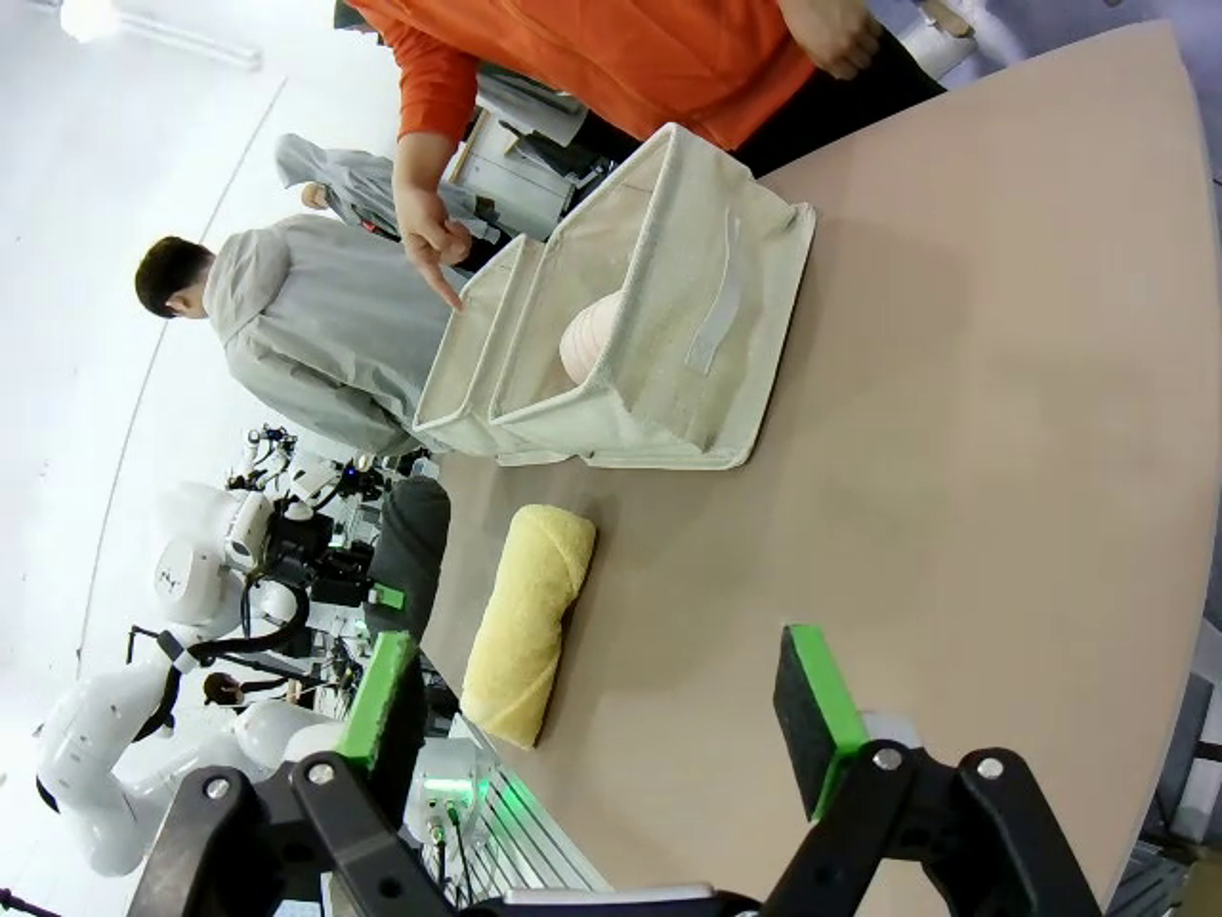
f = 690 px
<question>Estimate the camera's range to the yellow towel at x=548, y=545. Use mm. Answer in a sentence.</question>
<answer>It's about 607mm away.</answer>
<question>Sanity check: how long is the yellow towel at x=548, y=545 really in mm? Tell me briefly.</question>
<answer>Roughly 212mm.</answer>
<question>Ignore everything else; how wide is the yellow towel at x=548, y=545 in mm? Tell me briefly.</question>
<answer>Somewhere near 71mm.</answer>
